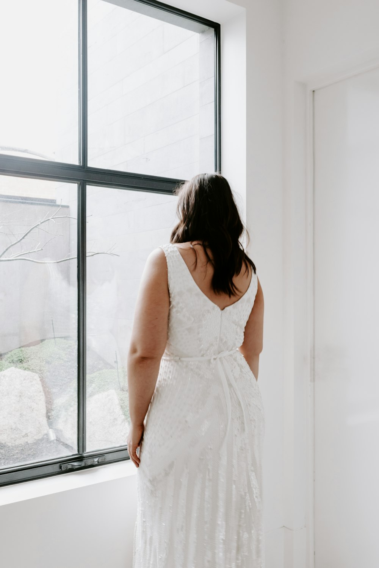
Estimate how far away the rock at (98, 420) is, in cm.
193.4
